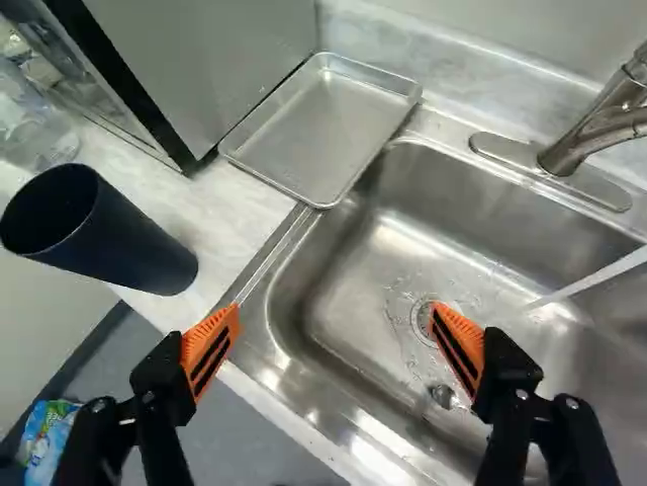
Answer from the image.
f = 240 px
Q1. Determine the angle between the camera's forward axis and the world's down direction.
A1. around 25 degrees

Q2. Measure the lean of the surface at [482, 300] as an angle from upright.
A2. around 82 degrees

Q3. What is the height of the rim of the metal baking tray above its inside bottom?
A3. around 2.2 cm

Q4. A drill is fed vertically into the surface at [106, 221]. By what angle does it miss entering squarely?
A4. around 86 degrees

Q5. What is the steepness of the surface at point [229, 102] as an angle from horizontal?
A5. around 89 degrees

